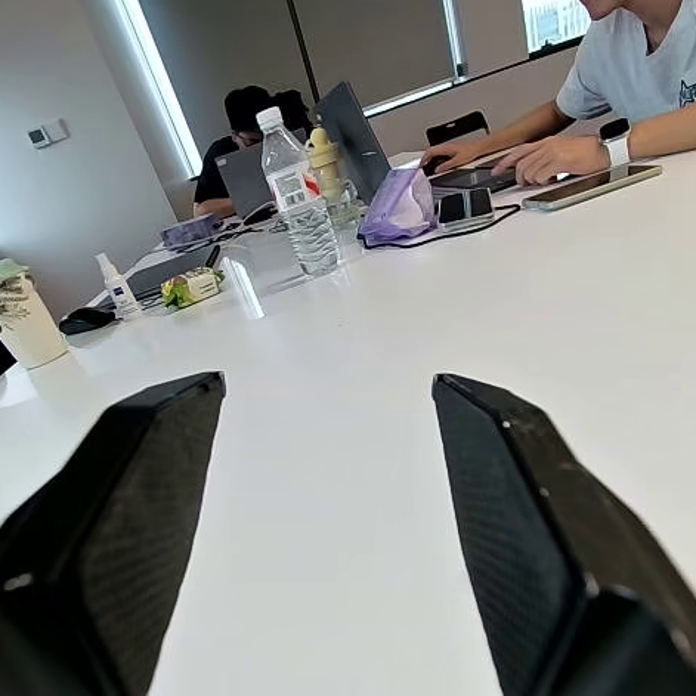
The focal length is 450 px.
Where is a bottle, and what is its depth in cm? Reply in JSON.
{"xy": [287, 167], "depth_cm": 59.7}
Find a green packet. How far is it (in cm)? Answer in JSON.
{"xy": [195, 285], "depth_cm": 73.0}
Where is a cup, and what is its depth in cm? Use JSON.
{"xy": [2, 290], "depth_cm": 62.0}
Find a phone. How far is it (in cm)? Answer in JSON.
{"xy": [590, 186], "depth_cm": 59.0}
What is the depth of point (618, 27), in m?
0.86
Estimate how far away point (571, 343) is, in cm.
30.4
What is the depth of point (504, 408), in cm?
7.2
